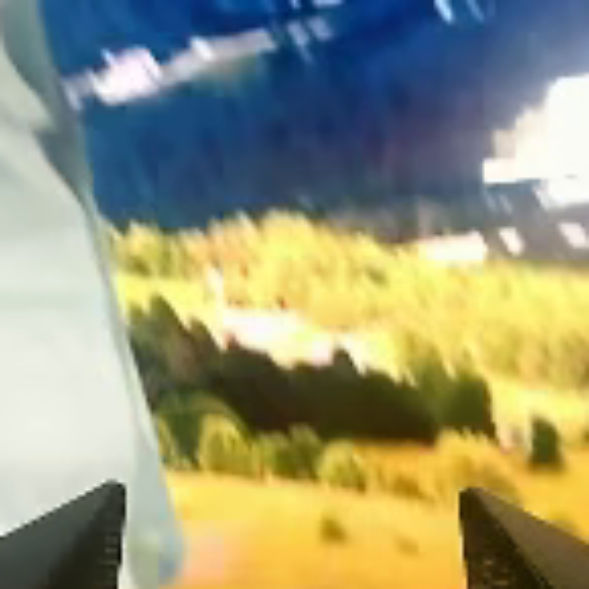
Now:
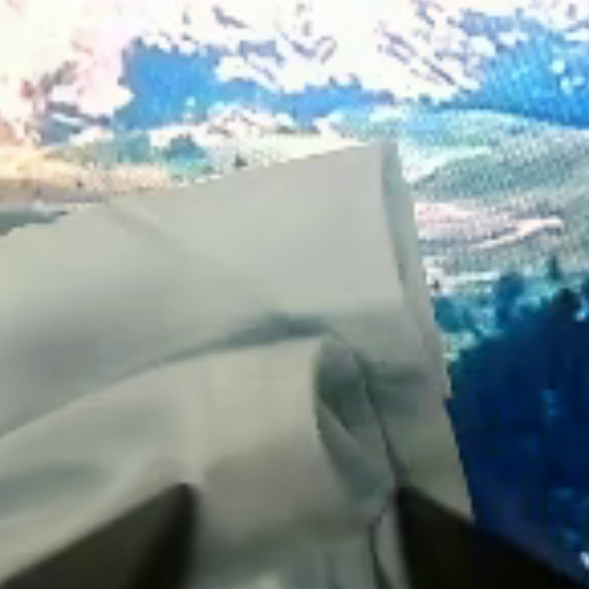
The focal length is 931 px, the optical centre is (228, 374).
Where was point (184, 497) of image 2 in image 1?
on the gripper
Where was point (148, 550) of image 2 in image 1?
on the gripper
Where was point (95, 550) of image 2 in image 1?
on the gripper
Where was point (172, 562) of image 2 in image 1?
on the gripper
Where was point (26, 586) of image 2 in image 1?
on the gripper
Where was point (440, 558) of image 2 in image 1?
on the gripper
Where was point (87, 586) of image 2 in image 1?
on the gripper
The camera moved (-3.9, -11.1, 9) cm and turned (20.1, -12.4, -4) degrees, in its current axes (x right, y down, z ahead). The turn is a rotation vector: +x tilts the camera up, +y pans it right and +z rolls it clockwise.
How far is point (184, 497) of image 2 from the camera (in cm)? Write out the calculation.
Match in image 1: it moves with the camera, so can't triangulate
Estimated depth ≈ 16.0 cm
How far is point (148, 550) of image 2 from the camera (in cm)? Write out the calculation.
Match in image 1: it moves with the camera, so can't triangulate
Estimated depth ≈ 13.3 cm
